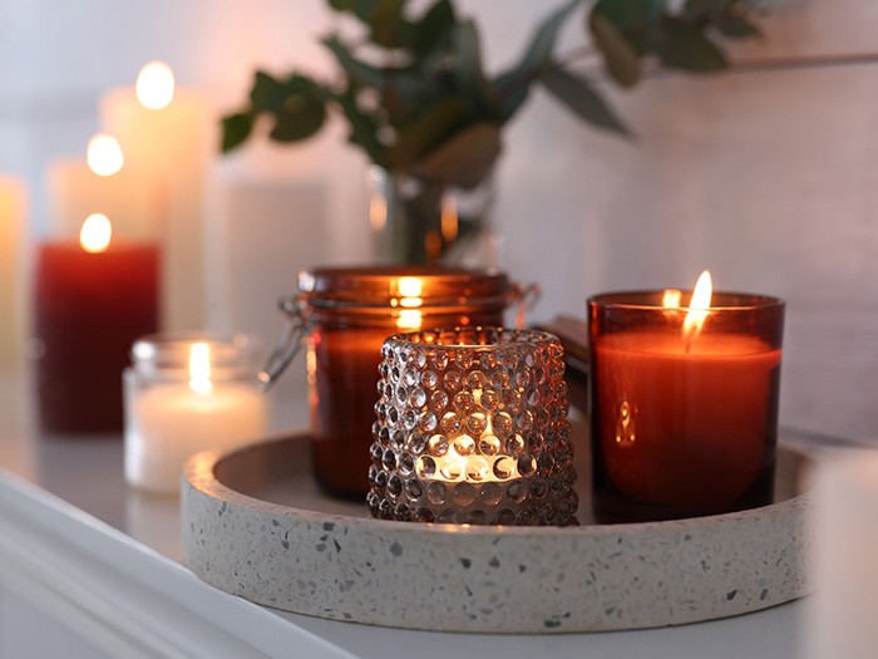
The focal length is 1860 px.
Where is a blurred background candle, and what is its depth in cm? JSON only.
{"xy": [173, 172], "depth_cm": 127.6}
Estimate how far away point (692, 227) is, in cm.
95.9
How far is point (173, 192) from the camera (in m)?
1.278
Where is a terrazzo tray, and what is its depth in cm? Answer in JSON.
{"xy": [478, 566], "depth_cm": 62.5}
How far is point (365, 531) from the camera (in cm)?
63.6
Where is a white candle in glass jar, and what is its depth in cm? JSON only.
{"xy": [186, 421], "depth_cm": 90.9}
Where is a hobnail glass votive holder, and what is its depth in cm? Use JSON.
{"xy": [473, 428], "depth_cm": 66.1}
